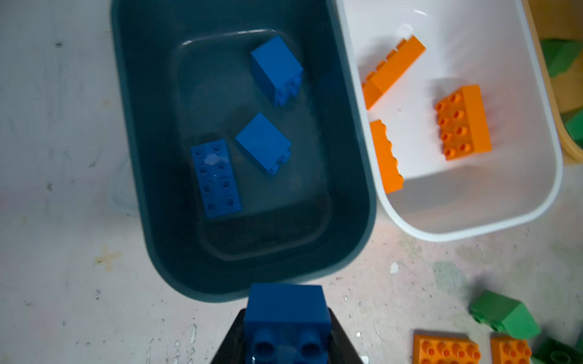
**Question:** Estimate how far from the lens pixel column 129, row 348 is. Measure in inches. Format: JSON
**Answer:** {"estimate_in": 7.5}

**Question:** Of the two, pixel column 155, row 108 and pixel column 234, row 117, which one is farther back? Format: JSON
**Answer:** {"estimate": "pixel column 234, row 117"}

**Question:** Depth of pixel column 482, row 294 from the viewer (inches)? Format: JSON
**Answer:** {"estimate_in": 8.7}

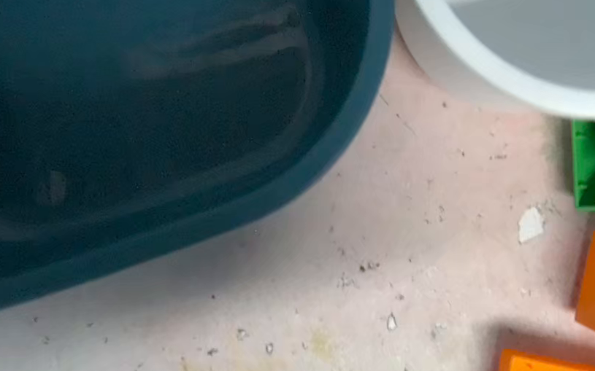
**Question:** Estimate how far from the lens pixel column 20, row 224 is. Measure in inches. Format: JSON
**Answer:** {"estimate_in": 6.9}

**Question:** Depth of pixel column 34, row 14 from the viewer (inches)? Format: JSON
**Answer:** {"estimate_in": 7.0}

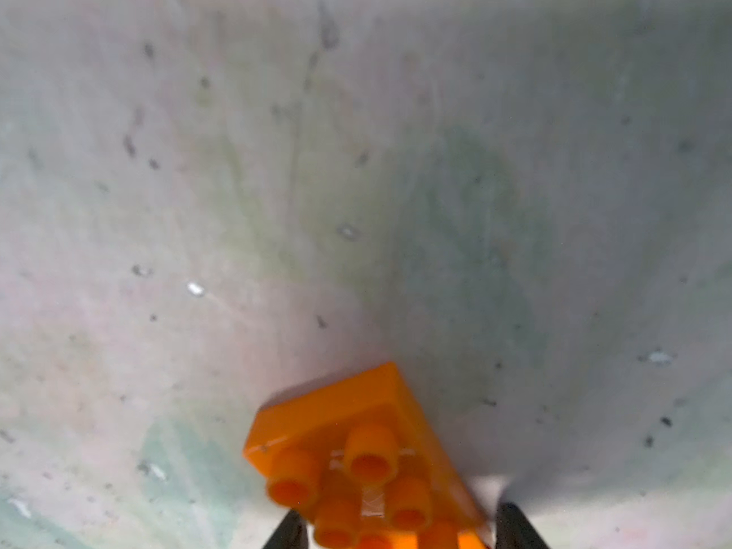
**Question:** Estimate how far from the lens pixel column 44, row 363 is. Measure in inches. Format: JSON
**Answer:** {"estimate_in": 3.0}

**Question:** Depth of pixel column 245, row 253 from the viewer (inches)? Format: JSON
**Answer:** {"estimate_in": 2.5}

